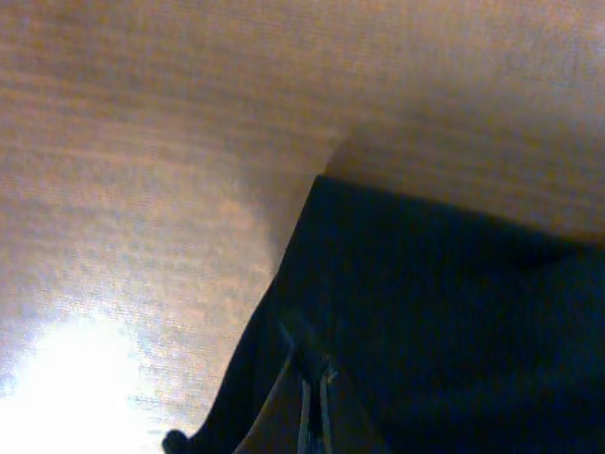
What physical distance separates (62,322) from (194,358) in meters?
0.069

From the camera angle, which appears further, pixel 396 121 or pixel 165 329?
pixel 165 329

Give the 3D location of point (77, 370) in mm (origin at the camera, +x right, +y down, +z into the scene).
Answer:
(-118, 75, 219)

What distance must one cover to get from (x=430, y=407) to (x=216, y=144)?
0.548 feet

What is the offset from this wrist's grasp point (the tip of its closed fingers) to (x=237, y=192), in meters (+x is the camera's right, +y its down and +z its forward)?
(-0.033, -0.050, 0.096)

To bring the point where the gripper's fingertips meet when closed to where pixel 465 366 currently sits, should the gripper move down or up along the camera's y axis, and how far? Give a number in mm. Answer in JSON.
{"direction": "down", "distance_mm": 37}

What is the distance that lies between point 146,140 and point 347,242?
10.3cm

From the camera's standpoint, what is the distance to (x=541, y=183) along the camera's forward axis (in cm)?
18.9

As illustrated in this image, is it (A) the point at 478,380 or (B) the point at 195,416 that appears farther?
(B) the point at 195,416

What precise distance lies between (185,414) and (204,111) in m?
0.162

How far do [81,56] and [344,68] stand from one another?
0.111 m

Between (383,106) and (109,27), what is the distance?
0.120 m

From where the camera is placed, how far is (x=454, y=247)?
0.652ft

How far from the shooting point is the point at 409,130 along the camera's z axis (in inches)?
7.18

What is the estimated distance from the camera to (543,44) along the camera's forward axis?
172 mm

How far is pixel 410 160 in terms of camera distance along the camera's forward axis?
7.34 inches

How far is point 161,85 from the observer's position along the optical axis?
0.178m

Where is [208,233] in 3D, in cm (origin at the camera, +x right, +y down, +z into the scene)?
(-4.4, 0.3, 19.7)

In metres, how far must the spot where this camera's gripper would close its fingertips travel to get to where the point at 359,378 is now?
0.124

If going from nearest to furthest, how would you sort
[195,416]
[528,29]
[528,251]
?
[528,29] < [528,251] < [195,416]

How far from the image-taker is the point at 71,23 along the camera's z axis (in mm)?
171

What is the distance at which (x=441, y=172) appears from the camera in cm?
18.8

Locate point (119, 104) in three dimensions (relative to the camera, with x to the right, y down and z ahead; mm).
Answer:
(-79, -53, 180)

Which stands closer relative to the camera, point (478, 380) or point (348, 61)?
point (348, 61)

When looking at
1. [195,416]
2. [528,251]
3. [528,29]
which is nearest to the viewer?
[528,29]

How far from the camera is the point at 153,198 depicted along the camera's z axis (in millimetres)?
192

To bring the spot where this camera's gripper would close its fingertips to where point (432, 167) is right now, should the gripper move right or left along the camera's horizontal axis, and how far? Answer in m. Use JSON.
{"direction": "right", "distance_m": 0.057}
